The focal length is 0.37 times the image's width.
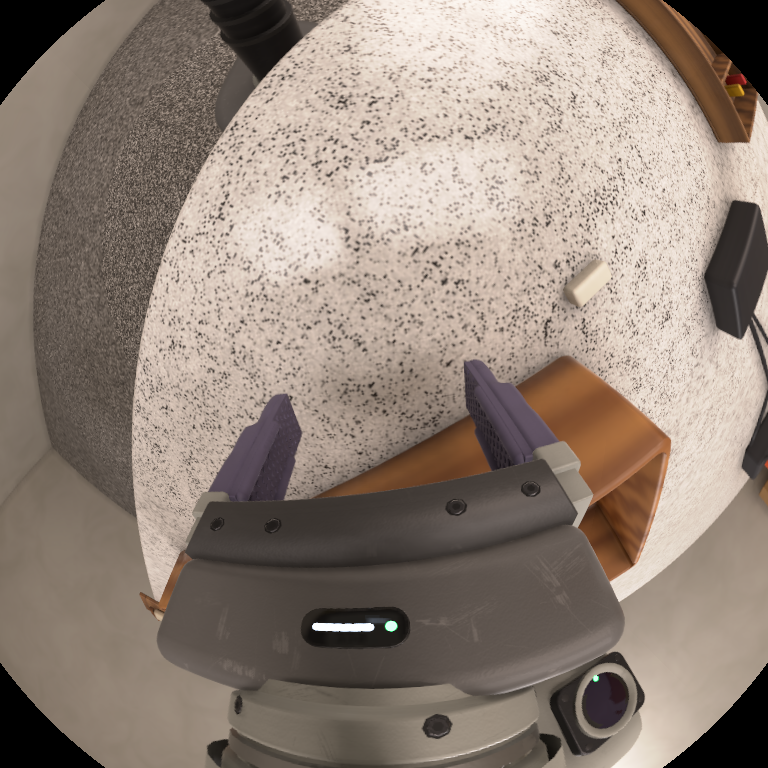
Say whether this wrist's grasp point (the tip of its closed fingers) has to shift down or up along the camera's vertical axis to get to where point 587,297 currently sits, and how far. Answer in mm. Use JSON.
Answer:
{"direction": "up", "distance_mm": 71}

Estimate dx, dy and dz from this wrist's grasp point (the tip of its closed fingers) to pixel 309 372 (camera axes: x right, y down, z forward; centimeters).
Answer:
(-5.1, -1.7, 5.1)

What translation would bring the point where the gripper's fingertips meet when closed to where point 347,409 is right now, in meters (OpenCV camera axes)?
(-0.025, 0.011, 0.066)

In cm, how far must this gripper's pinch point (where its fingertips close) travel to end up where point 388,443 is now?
9.2

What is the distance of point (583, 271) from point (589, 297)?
0.021 metres

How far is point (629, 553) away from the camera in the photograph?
0.200 m

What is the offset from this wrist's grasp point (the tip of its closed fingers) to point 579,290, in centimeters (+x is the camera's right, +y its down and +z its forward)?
(14.1, -7.5, 0.8)

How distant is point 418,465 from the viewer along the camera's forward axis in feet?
0.689

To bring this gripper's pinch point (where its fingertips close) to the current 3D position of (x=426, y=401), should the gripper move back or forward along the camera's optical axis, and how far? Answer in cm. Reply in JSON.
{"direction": "forward", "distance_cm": 6.4}

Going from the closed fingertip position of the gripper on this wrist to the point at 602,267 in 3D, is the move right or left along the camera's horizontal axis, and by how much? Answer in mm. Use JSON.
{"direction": "right", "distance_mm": 162}

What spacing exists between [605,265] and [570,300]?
41 mm

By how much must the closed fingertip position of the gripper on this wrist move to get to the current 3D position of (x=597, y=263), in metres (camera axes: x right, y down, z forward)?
(0.161, -0.097, 0.003)

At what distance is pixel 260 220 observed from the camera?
15.3 cm

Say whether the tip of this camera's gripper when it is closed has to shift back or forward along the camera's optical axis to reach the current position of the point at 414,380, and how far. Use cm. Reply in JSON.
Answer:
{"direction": "forward", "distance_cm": 5.6}

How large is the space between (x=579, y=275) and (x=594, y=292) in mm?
17

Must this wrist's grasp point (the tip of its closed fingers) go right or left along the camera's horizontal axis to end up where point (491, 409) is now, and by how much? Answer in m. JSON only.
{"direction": "right", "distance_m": 0.044}

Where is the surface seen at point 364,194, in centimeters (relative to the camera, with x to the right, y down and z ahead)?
(-1.2, -11.7, 14.9)

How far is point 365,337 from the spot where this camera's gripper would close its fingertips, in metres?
0.057

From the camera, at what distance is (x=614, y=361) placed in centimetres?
20.5

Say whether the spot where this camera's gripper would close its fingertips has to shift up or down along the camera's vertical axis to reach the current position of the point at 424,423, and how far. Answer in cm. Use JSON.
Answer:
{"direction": "down", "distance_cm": 2.3}
